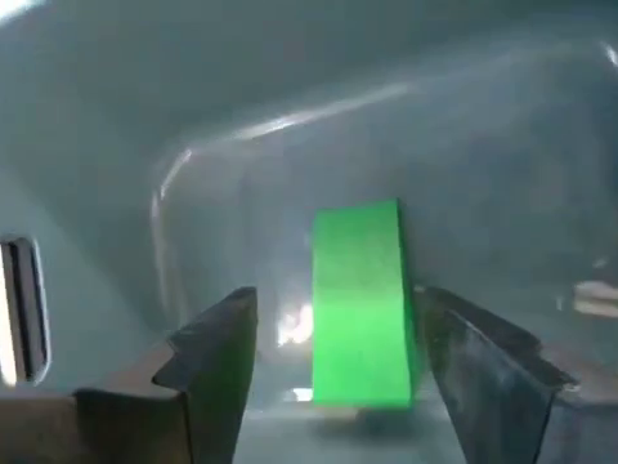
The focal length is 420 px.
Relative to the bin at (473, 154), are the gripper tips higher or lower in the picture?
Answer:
lower
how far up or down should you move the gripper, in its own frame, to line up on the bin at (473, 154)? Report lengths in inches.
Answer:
1.3 in up
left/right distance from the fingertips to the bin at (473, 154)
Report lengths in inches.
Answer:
1.7 in right
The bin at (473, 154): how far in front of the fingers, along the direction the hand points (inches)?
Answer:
1.6 in
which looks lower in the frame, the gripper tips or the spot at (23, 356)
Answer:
the spot at (23, 356)
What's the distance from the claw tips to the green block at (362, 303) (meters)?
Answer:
0.020 m
